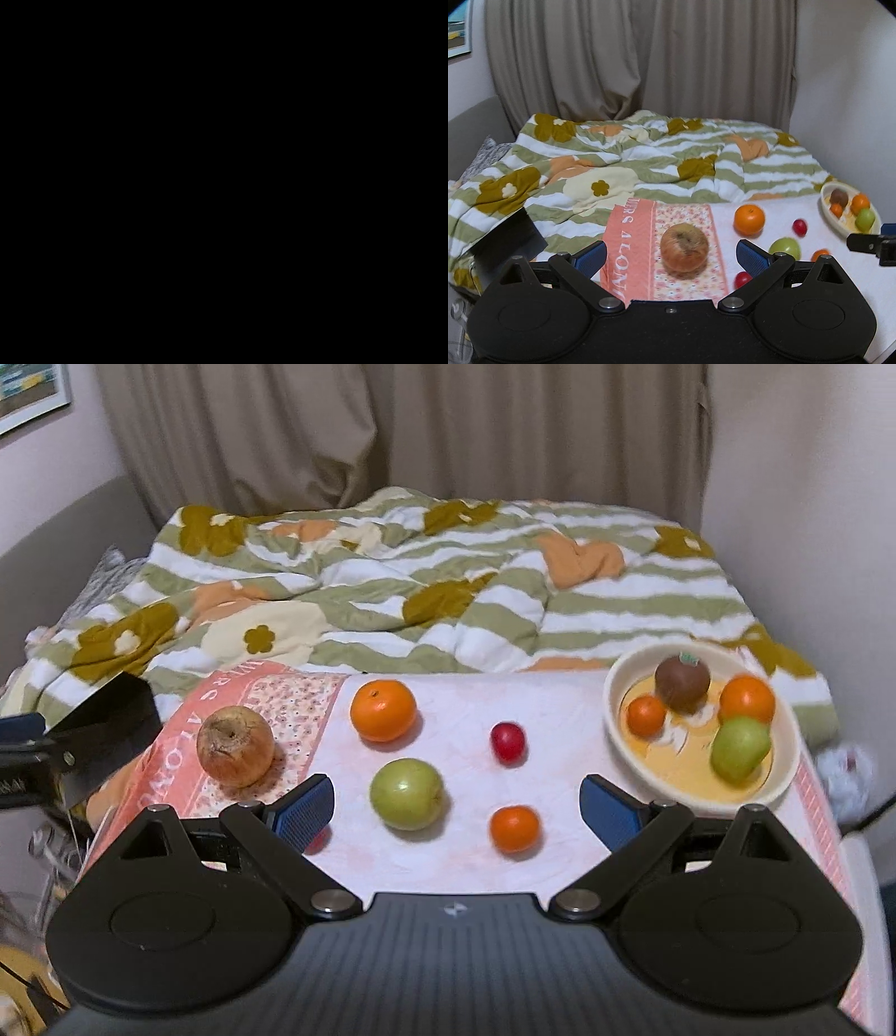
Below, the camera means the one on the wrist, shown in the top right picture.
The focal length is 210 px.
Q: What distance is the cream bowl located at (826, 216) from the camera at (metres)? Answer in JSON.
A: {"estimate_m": 0.368}
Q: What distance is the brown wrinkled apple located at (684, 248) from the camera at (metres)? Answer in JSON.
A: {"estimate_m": 0.270}
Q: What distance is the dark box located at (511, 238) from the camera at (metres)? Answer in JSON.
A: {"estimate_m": 0.545}
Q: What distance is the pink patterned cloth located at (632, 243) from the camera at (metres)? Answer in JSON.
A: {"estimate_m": 0.336}
